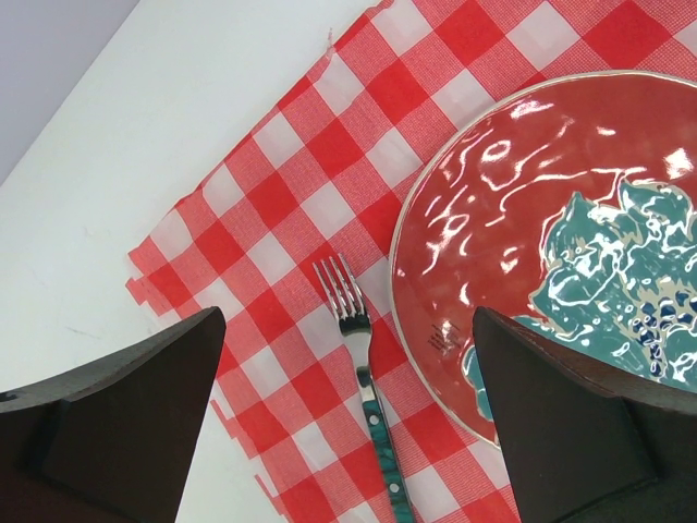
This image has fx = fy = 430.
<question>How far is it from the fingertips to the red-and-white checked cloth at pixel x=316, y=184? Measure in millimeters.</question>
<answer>Around 169mm, I'd say.</answer>
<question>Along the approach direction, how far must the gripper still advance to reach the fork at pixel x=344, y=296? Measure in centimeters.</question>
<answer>8.9cm along the approach axis.</answer>
